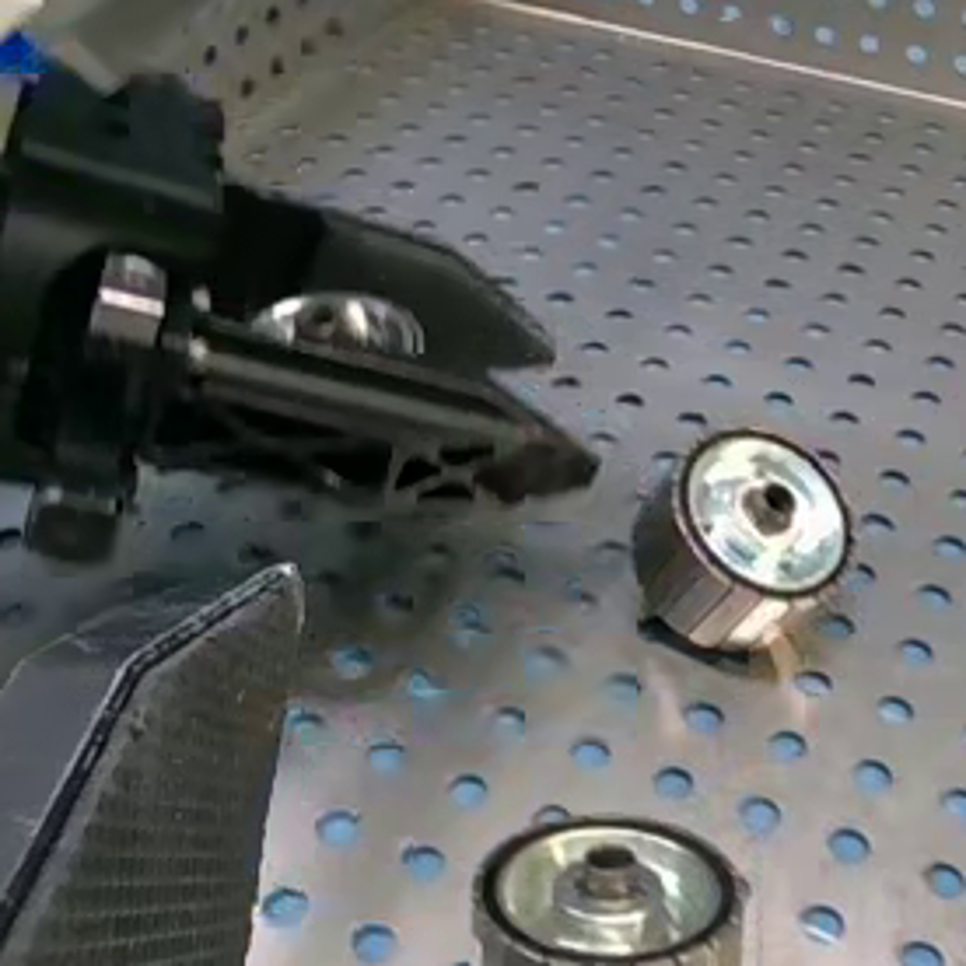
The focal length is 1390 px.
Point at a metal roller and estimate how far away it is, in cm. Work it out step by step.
Pixel: (610, 922)
Endpoints: (481, 964), (740, 964)
Span in the image = 740 - 481 = 259 px
Physical span ≈ 3.4 cm
Depth = focal length * physical span / span in the image = 1390 * 3.4 / 259 = 18.2 cm
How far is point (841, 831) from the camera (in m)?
0.230
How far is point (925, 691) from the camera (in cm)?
25.4
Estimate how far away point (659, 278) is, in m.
0.348
